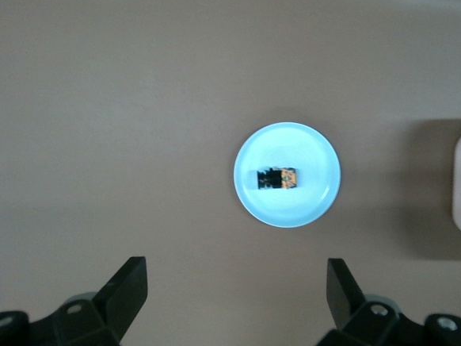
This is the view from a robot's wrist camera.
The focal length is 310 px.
I need the approach-axis distance from the fingertips to the blue plate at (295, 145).

392 millimeters.

Quick one: lateral offset from the jaws to the blue plate?

Right by 79 millimeters.

vertical distance from gripper axis to the blue plate (gripper frame)?

Up by 52 millimeters.

